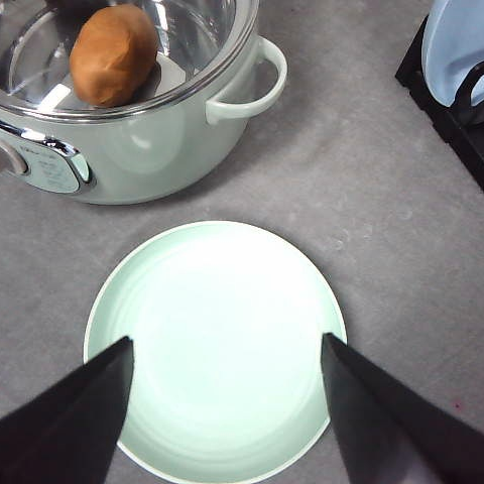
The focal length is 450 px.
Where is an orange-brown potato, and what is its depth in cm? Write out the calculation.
Pixel: (113, 52)
Edge pixels: (70, 55), (156, 55)
Span in pixels = 156 − 70 = 86 px
True span ≈ 7.3 cm
Depth = focal length × true span / span in pixels = 450 × 7.3 / 86 = 38.2 cm
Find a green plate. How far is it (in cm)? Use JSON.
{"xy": [214, 304], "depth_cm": 38.4}
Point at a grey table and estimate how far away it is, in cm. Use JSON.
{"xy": [380, 232], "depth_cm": 41.7}
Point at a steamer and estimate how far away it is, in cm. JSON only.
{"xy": [129, 132], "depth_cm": 30.8}
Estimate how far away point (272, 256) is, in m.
0.39
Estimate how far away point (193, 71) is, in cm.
43.1
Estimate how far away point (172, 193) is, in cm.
40.1
